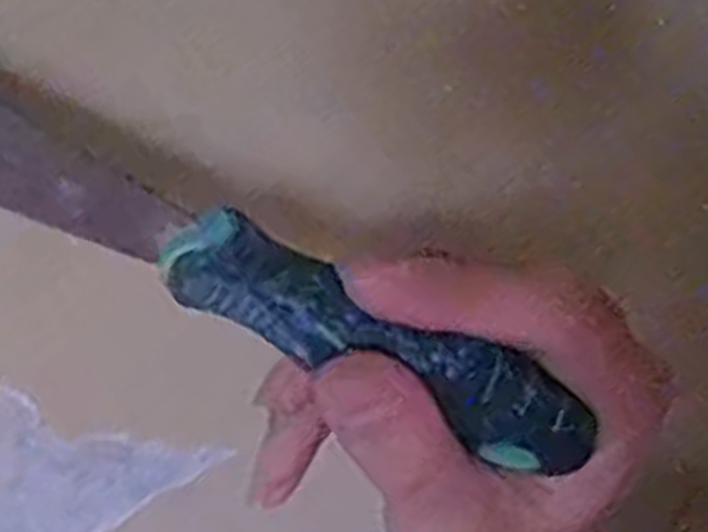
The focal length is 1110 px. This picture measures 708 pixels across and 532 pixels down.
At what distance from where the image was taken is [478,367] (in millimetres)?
246

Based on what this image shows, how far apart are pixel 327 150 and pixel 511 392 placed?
100 mm

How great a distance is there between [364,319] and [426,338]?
1.4 centimetres

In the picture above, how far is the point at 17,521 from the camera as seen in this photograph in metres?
0.40

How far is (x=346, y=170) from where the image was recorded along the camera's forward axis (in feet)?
1.05

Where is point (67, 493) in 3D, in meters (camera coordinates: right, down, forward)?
(-0.104, 0.083, 0.403)

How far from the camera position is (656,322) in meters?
0.32

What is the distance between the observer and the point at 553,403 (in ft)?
0.83

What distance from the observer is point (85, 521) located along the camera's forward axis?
0.42 meters

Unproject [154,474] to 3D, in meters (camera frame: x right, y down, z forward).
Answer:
(-0.076, 0.079, 0.422)

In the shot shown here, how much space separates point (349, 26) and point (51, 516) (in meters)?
0.22

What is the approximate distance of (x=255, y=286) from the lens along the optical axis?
240mm

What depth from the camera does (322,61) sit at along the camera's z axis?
297 mm

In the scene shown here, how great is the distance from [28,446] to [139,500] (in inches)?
2.71

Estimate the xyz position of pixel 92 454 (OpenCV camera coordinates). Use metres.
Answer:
(-0.093, 0.067, 0.394)

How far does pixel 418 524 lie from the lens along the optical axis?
28.5cm

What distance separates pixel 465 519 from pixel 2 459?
0.17 meters
